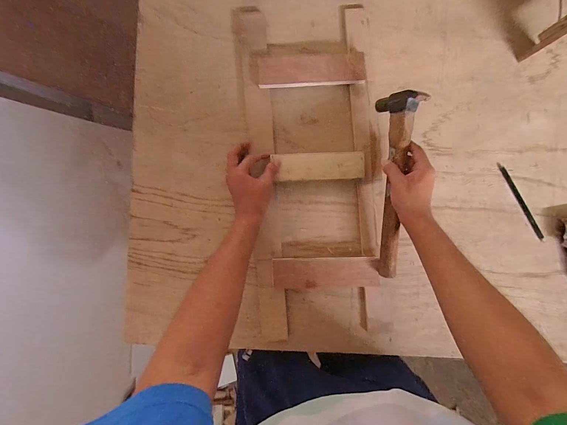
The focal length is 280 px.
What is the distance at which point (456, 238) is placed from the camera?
53.9 cm

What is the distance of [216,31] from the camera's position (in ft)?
1.77

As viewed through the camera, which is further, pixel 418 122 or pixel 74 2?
pixel 74 2

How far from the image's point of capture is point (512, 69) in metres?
0.54

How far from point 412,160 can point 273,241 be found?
0.897 ft

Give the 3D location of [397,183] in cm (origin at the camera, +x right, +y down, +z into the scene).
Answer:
(17.5, -4.5, 43.5)

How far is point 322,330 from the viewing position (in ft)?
1.79

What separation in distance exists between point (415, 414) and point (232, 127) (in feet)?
1.68

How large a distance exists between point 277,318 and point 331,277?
0.13m

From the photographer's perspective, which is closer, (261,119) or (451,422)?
(451,422)

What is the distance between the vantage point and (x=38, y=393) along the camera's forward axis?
79.3 centimetres

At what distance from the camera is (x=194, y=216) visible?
538 millimetres

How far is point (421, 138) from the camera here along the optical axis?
0.54m

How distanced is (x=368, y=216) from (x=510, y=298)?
310mm

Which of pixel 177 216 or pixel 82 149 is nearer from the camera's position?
pixel 177 216

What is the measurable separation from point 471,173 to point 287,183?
1.148 feet

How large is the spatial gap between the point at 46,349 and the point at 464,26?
1.29m

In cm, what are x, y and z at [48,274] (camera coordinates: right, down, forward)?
(-67.5, 17.8, 81.2)

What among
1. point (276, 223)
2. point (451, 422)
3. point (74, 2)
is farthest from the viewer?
point (74, 2)

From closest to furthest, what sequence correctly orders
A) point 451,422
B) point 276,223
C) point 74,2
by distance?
point 451,422, point 276,223, point 74,2

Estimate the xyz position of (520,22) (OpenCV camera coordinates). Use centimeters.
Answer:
(47.4, -38.0, 56.5)

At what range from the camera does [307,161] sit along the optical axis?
0.52 m

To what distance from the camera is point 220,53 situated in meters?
0.54
